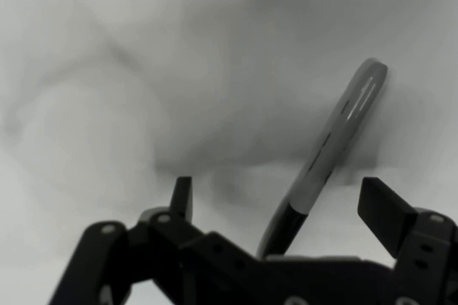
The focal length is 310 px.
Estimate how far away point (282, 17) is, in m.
0.146
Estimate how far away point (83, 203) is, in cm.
19.1
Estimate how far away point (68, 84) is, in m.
0.162
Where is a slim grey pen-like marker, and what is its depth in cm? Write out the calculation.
Location: (365, 84)
Opposite edges: (310, 154), (334, 168)
Apparent size = √((334 − 310)² + (168 − 154)²) = 28 px
Physical size ≈ 1.5 cm
Distance = focal length × physical size / apparent size = 310 × 1.5 / 28 = 16.6 cm
